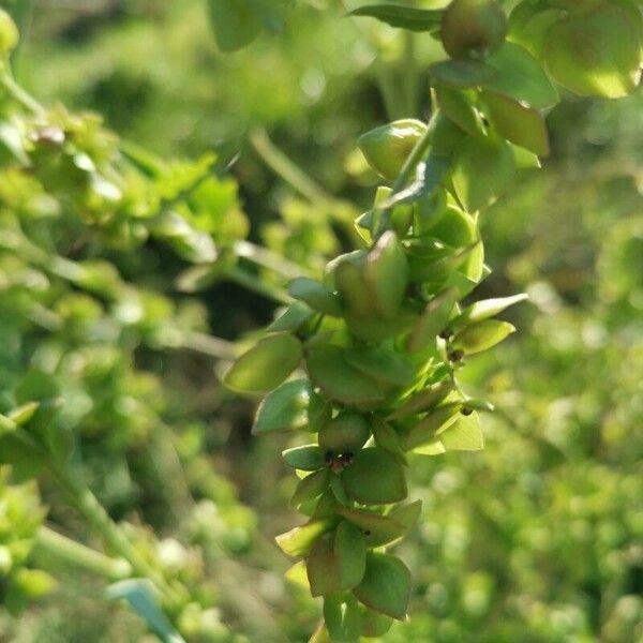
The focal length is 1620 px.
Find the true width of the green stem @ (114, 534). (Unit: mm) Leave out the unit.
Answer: 4
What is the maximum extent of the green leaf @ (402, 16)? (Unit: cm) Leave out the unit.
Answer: 1.1
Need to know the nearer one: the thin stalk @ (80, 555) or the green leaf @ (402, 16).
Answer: green leaf
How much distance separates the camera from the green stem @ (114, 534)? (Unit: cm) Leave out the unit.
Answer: 29.4
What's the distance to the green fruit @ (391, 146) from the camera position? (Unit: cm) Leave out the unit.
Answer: 20.9
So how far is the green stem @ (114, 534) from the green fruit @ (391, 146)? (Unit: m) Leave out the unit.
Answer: 0.114
